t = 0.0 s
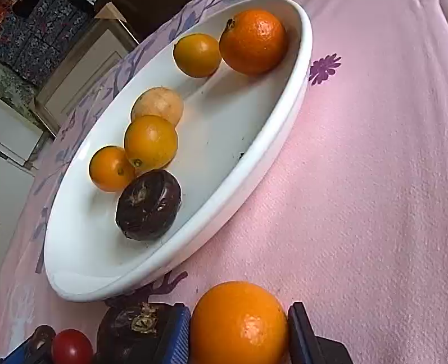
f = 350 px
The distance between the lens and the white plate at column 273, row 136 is one hundred thirty-four millimetres.
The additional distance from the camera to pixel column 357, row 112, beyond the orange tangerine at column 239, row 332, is fifty-five millimetres.
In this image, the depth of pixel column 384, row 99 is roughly one hundred forty-eight millimetres.
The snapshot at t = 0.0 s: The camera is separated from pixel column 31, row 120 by one thousand four hundred forty-eight millimetres.
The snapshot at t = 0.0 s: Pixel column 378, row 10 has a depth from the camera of one hundred eighty-nine millimetres.
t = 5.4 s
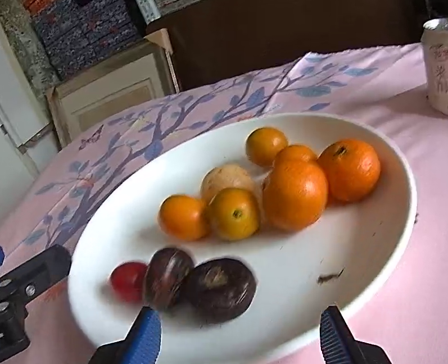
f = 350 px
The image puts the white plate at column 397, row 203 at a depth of one hundred ninety millimetres.
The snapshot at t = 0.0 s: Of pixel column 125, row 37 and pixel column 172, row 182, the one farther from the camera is pixel column 125, row 37.
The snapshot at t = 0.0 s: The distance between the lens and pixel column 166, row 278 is one hundred eighty-four millimetres.
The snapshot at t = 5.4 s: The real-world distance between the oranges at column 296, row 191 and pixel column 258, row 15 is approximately nine hundred ninety millimetres.
